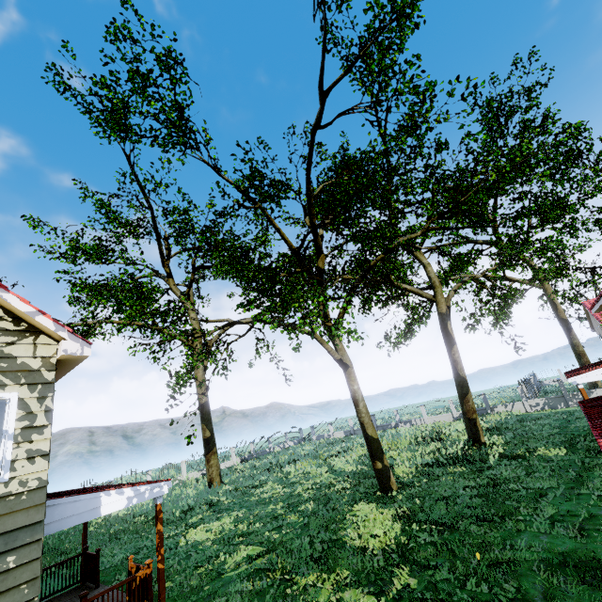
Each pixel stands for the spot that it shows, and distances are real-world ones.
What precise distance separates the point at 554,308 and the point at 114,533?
1750 inches

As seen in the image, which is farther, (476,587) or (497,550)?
(497,550)

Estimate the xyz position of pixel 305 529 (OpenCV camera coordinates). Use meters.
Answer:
(0.16, 8.85, 11.68)

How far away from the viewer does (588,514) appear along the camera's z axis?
27.0 feet

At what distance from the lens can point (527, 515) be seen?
887 centimetres

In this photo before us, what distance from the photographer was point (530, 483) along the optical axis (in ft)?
35.9

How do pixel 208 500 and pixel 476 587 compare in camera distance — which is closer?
pixel 476 587

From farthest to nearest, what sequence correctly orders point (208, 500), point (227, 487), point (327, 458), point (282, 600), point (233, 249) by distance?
point (233, 249)
point (327, 458)
point (227, 487)
point (208, 500)
point (282, 600)

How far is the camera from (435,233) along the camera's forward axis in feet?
55.6

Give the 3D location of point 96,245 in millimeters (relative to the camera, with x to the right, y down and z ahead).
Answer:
(-18532, -5070, 27266)

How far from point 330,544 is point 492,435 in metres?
15.7

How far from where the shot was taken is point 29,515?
488 cm

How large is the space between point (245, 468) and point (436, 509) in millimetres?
21868

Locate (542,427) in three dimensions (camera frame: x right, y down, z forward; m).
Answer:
(16.08, 8.43, 20.06)

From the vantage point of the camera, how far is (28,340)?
5.70 metres

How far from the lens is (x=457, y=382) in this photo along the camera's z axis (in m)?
19.5

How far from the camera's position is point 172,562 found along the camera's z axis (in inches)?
446

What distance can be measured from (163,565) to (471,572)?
24.4 feet

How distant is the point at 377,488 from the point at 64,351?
1470cm

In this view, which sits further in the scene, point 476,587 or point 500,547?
point 500,547

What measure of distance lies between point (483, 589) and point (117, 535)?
18.4 m

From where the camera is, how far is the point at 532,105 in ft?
97.8

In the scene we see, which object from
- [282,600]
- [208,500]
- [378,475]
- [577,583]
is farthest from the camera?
[208,500]
